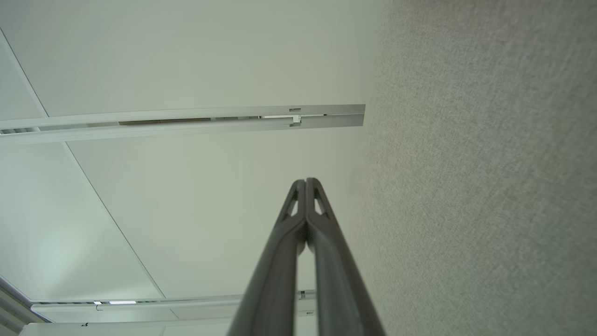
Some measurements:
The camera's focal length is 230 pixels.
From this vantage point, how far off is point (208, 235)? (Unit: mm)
The depth is 1006 mm.
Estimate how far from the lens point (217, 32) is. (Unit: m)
0.590 m, roughly.
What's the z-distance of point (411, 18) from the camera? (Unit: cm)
Close to 23.5 cm.
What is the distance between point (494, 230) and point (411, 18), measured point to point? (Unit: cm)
Best guess: 21.6 cm.
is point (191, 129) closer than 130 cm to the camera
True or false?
True.
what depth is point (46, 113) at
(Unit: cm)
Looks like 68.0 cm.
